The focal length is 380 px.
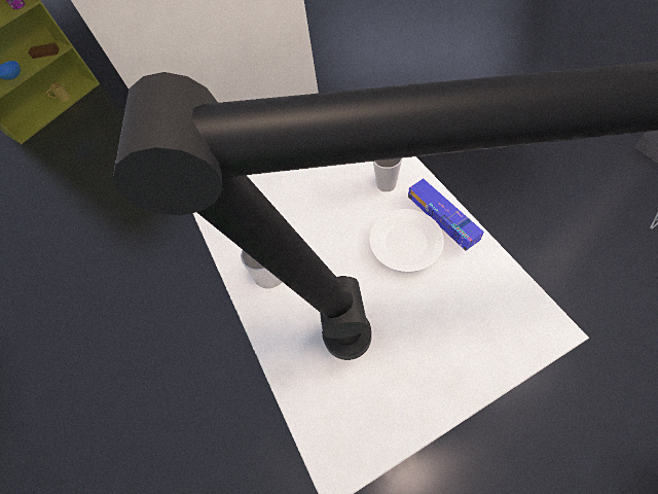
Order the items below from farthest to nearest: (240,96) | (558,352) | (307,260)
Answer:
(240,96), (558,352), (307,260)

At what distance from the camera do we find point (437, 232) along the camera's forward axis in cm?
85.3

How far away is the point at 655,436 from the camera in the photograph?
115.7 centimetres

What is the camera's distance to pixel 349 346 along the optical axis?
2.384ft

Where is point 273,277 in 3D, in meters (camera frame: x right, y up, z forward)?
(-0.116, -0.064, 0.810)

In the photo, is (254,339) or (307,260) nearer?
(307,260)

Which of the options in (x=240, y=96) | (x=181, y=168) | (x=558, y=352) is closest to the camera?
(x=181, y=168)

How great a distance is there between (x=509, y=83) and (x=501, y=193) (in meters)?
1.486

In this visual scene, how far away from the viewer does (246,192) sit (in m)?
0.342

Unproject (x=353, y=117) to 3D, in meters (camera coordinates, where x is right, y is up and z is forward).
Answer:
(0.018, 0.094, 0.282)

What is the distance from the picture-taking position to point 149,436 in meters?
1.312

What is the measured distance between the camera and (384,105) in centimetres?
28.5

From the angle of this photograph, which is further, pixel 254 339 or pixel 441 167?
pixel 441 167

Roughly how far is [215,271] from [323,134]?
1423 millimetres

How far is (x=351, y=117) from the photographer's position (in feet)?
0.924

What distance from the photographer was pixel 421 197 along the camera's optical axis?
0.878 meters

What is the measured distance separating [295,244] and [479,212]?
53.99 inches

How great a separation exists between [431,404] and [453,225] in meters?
0.367

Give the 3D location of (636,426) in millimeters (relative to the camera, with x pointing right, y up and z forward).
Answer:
(940, -548, 1175)

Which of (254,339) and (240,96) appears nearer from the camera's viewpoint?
(254,339)

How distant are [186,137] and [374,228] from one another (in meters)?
0.644

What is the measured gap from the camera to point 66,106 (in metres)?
2.280

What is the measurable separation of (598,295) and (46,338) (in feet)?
6.944
